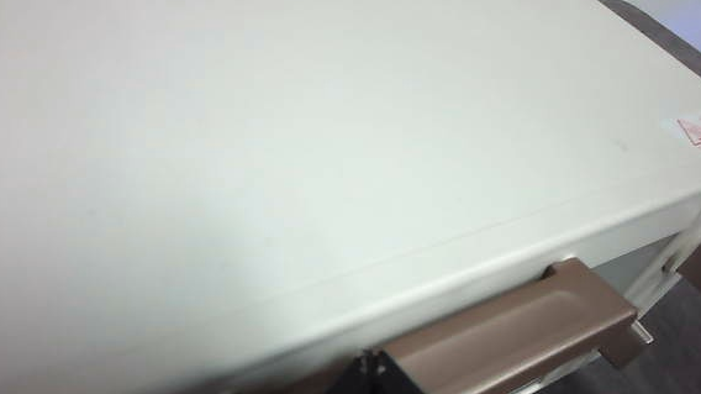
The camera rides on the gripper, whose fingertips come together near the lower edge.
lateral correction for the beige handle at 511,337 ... right
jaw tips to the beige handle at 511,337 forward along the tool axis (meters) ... 0.033
